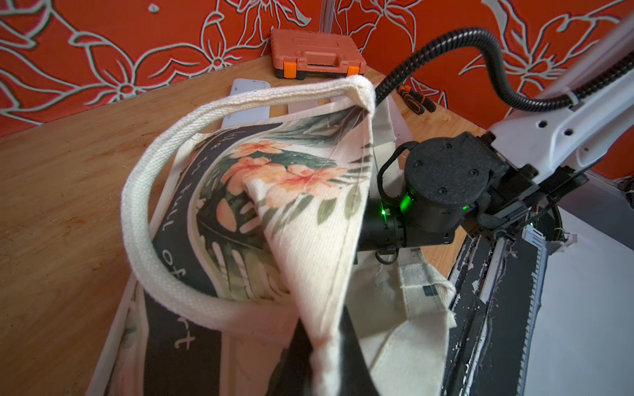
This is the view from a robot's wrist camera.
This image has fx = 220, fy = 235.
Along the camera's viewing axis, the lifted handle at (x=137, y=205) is 14.3 cm out.
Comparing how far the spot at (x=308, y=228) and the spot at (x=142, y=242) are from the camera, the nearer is the spot at (x=308, y=228).
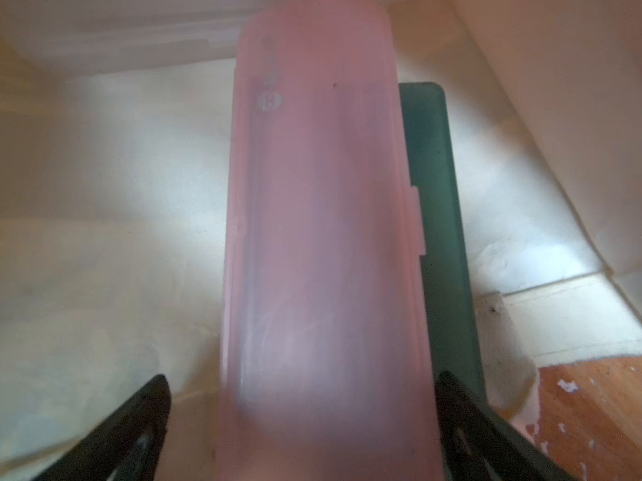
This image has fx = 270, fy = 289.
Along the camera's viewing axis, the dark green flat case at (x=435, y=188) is 12.4 cm out.
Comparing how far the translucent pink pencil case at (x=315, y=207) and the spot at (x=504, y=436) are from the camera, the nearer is the spot at (x=504, y=436).
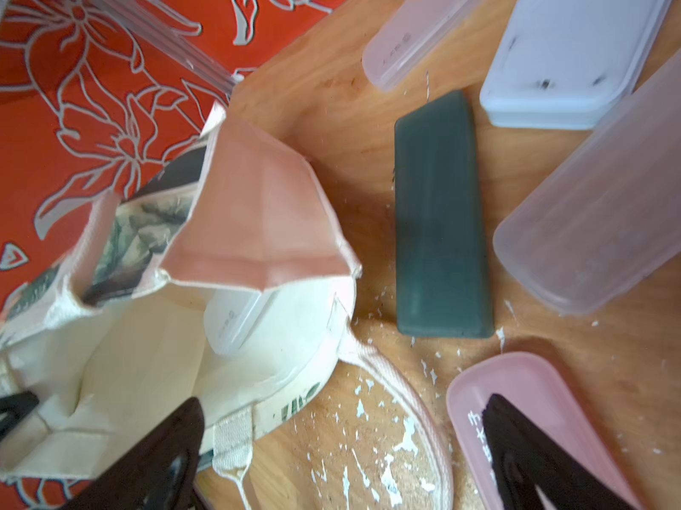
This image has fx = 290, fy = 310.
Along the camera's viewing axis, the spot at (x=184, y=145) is 68.1 cm out.
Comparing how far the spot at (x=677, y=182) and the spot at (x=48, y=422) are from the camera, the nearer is the spot at (x=677, y=182).
